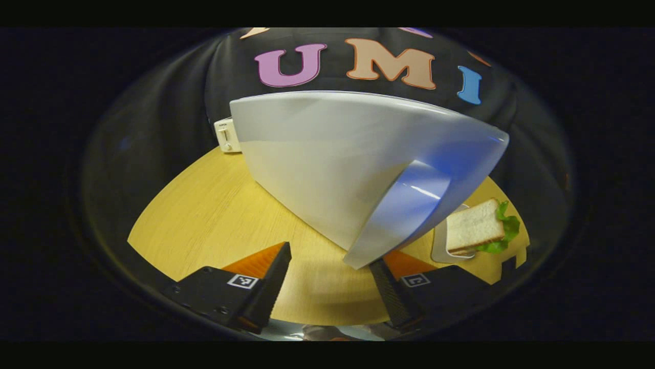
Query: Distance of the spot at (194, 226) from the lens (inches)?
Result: 8.9 in.
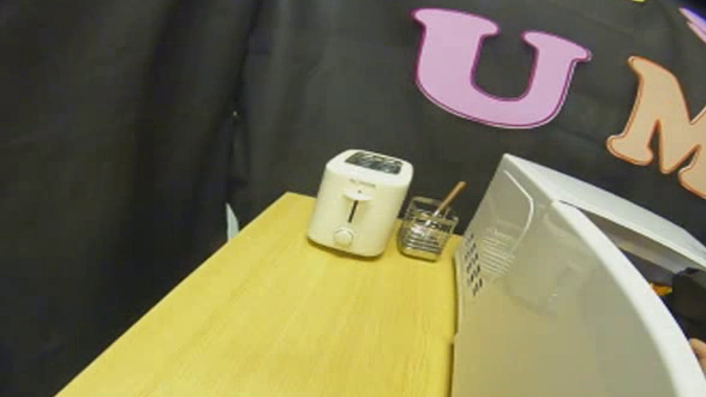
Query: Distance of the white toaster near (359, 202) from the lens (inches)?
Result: 21.2 in.
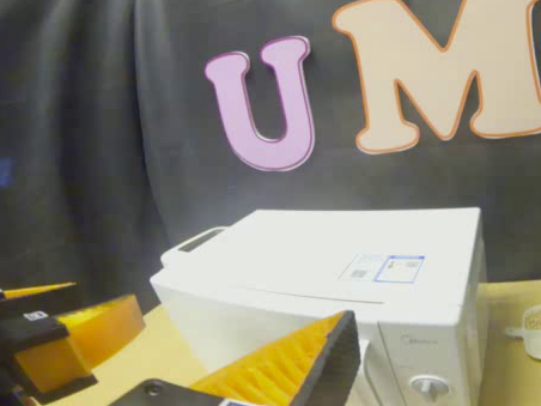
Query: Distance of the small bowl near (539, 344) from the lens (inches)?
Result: 17.5 in.
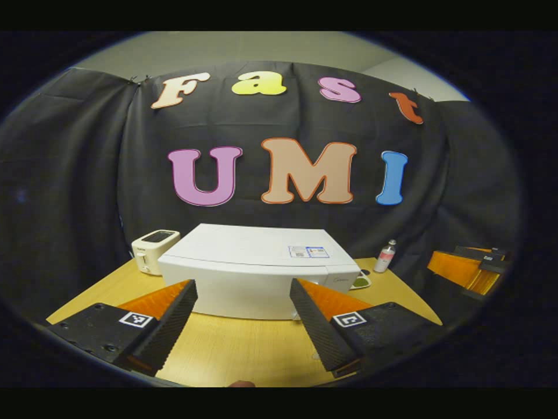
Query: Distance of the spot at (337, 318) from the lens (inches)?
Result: 3.4 in.
